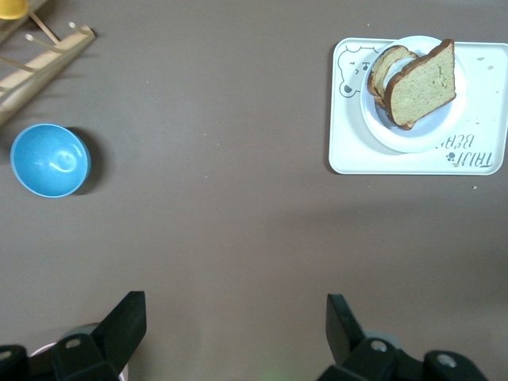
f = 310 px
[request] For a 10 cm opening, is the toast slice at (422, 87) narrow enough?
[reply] No.
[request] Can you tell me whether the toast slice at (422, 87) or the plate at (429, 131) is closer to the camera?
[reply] The toast slice.
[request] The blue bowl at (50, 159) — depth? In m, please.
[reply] Around 0.591 m.
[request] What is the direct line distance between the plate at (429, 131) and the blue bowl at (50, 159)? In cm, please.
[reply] Around 76.7 cm.
